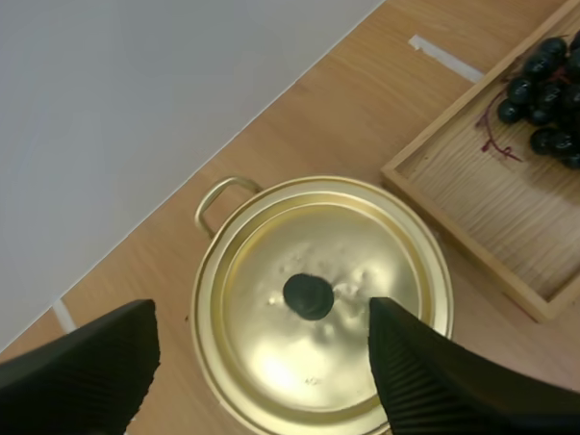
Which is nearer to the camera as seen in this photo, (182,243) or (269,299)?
(269,299)

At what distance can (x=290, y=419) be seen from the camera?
0.223m

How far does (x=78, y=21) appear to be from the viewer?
234 millimetres

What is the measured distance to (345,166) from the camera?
346mm

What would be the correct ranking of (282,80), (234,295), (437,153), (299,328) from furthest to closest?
(282,80) > (437,153) > (234,295) > (299,328)

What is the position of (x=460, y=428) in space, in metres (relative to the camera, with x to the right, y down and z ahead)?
(0.028, 0.035, 0.060)

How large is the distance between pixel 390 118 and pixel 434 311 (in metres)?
0.197

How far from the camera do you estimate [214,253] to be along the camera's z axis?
27.1 cm

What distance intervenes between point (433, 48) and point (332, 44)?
103mm

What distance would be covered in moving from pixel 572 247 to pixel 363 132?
192mm

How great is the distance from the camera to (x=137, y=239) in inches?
15.42

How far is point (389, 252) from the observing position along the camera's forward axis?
0.239 m

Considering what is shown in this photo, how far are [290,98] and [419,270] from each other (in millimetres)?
238

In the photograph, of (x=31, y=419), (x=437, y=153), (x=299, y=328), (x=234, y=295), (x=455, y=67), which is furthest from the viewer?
(x=455, y=67)

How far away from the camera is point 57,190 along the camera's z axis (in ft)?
1.005

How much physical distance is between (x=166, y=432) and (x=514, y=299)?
11.73 inches

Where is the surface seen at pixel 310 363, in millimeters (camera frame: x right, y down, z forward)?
(12, 89, 228)

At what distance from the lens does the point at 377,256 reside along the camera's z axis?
9.40 inches

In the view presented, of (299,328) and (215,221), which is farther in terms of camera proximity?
(215,221)

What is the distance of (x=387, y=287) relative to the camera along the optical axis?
0.230 metres

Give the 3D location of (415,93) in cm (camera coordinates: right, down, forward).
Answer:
(11.8, -11.7, 34.8)

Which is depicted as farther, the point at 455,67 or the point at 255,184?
the point at 455,67

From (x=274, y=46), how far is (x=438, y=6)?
0.574ft
